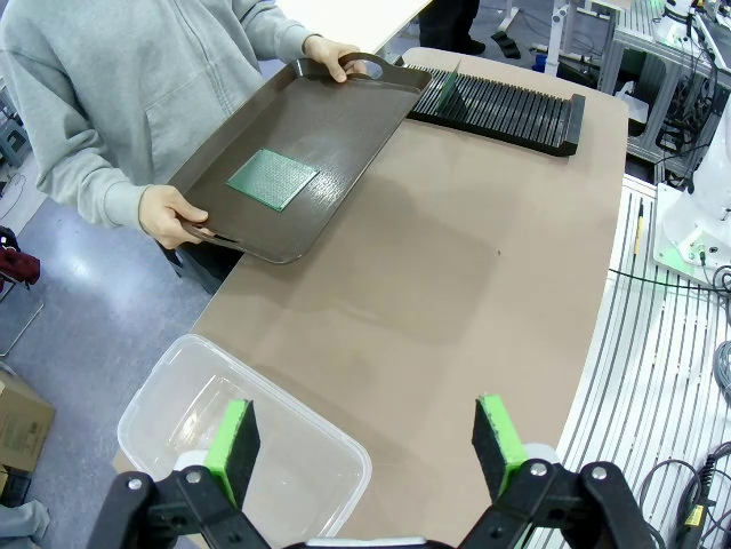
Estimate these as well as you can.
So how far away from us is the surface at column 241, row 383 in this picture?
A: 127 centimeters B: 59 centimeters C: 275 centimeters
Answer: B
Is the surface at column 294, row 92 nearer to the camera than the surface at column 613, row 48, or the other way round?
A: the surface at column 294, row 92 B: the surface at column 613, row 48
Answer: A
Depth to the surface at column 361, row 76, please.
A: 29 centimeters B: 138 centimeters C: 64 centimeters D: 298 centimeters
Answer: C
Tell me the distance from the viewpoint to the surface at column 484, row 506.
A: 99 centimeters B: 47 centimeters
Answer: B
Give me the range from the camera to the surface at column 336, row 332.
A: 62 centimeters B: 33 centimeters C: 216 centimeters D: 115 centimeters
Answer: A
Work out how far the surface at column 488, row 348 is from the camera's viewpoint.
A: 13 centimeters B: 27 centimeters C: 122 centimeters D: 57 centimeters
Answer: D
